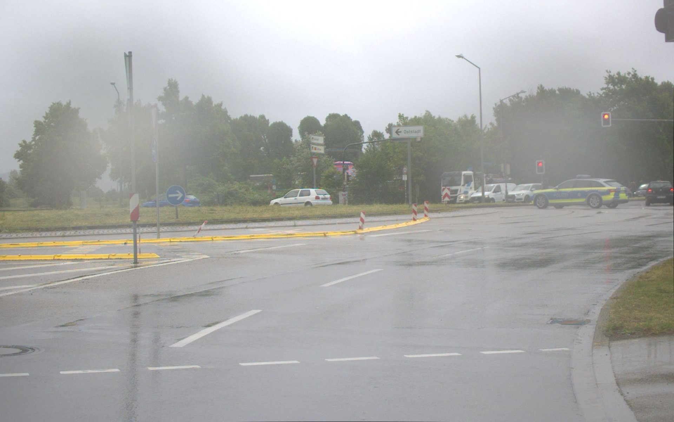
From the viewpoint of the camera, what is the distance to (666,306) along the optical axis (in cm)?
1313

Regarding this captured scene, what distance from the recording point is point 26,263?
2132 centimetres

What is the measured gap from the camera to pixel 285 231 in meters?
31.3

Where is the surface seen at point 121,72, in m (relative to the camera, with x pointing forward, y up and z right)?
(21.12, 2.33, -3.75)

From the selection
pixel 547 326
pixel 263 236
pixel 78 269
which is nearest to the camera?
pixel 547 326

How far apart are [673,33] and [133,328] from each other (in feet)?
45.9

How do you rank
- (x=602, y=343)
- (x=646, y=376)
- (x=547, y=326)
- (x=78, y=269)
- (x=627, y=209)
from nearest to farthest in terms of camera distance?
(x=646, y=376) → (x=602, y=343) → (x=547, y=326) → (x=78, y=269) → (x=627, y=209)

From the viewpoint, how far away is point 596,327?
502 inches

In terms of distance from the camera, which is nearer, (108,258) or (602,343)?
(602,343)

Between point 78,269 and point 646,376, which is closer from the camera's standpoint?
point 646,376

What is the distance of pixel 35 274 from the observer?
18817 mm

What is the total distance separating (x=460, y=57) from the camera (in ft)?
149

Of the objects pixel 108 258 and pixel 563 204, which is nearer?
pixel 108 258

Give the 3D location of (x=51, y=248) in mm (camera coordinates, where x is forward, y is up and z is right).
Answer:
(25836, -880, -6084)

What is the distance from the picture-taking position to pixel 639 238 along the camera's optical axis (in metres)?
9.07

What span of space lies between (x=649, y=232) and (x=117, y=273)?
11764 millimetres

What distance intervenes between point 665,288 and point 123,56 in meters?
10.8

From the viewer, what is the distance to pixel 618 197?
56.7 meters

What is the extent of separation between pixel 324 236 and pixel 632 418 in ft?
71.3

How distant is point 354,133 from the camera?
46352 millimetres

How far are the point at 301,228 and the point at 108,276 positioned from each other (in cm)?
1439

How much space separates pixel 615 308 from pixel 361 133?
32.9 m

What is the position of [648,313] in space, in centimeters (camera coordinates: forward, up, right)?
(1258, -111, 329)
